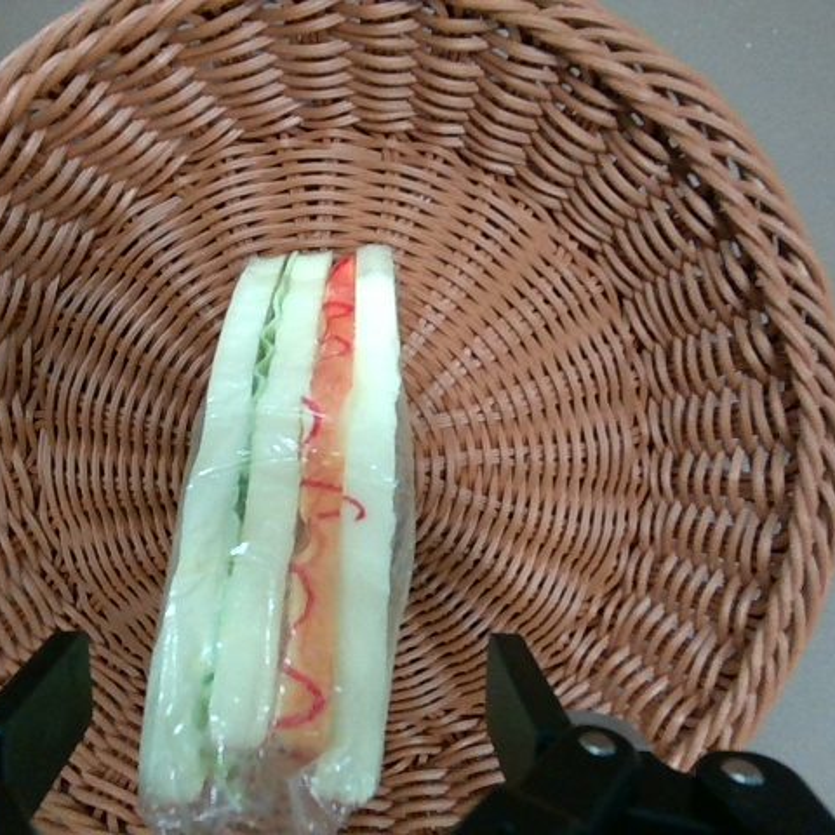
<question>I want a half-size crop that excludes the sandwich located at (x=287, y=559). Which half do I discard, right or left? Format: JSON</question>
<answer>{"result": "left"}</answer>
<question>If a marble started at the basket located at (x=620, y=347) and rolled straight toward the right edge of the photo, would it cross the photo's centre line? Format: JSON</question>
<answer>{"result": "no"}</answer>
